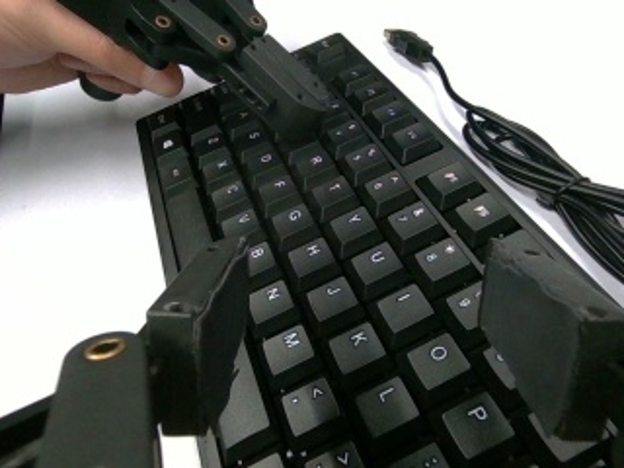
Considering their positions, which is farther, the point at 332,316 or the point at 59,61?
the point at 59,61

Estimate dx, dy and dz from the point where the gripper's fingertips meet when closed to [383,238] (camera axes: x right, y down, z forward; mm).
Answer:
(14, -5, 41)

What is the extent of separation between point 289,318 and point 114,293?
90mm

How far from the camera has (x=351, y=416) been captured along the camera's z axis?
0.119 meters

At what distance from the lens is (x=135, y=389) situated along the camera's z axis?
0.053 meters

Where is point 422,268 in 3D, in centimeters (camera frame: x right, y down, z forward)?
(3.6, 1.1, 13.8)

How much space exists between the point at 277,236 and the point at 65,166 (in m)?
0.162

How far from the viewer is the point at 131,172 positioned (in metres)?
0.234

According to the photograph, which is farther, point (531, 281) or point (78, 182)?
point (78, 182)

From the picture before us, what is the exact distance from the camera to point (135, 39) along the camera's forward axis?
0.166 m

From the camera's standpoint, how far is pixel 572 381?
2.53 inches

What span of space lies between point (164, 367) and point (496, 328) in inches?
2.53

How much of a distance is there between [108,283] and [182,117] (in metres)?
0.097

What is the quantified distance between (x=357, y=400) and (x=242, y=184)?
0.340ft

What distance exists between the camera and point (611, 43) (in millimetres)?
221

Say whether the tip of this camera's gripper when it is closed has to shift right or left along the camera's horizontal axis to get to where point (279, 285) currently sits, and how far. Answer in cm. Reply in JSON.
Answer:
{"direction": "left", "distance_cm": 2.3}

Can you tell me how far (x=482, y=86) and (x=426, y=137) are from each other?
74 mm

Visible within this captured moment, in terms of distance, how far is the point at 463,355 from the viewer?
11.8 centimetres

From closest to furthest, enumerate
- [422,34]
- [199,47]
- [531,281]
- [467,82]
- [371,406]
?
[531,281]
[371,406]
[199,47]
[467,82]
[422,34]

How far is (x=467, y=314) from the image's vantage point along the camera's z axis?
125 mm

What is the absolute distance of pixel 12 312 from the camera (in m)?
0.190

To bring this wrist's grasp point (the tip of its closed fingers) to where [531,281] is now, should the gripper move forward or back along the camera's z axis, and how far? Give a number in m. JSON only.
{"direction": "back", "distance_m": 0.038}

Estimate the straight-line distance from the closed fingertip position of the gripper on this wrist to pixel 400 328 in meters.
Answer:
0.031

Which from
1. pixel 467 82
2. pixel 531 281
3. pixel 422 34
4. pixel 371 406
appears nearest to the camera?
pixel 531 281

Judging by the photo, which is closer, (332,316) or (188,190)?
(332,316)

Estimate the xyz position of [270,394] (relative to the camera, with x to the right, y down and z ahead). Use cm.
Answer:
(-1.3, 4.9, 13.0)

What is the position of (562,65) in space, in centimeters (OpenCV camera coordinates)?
(13.2, -8.9, 21.8)
